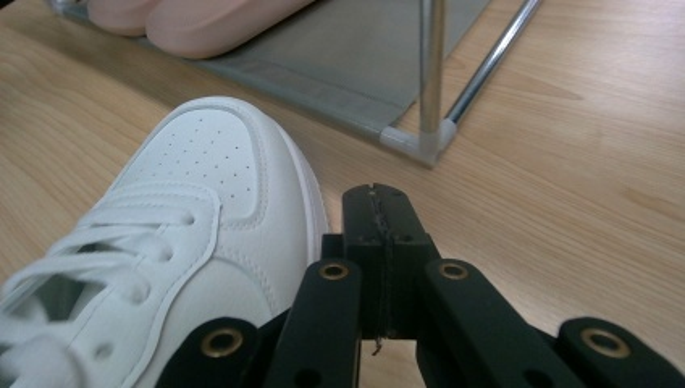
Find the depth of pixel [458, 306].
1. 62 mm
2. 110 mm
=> 1
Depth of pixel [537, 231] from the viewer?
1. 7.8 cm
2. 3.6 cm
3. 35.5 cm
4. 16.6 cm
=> 4
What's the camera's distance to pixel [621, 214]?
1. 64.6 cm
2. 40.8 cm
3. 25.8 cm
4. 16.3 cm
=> 4
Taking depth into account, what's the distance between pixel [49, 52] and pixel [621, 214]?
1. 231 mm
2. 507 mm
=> 2
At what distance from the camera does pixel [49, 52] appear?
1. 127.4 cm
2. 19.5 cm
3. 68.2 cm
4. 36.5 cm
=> 4
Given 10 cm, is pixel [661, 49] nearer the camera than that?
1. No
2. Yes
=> 1
